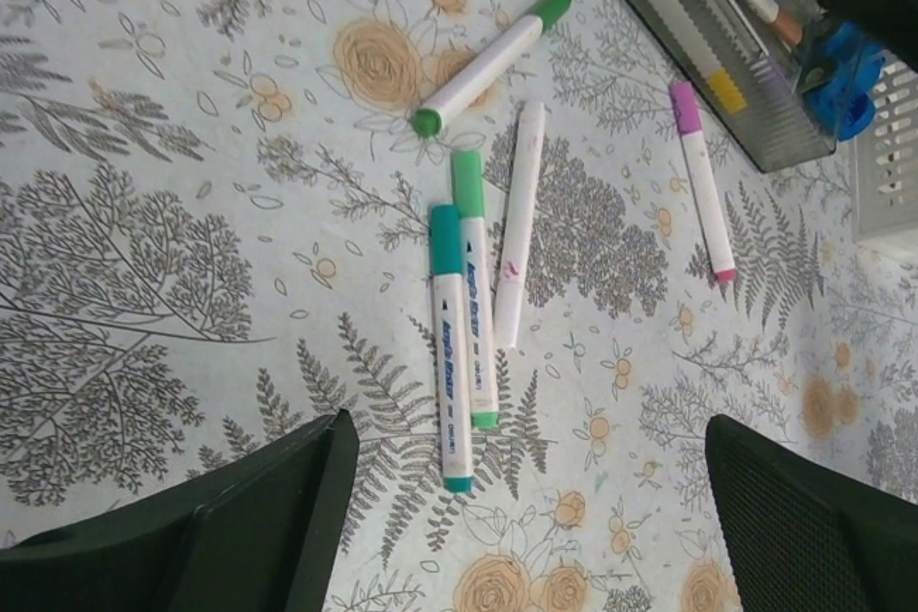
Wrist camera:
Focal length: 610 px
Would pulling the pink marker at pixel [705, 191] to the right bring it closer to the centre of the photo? no
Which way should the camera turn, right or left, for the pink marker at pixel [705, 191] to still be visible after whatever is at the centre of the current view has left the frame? right
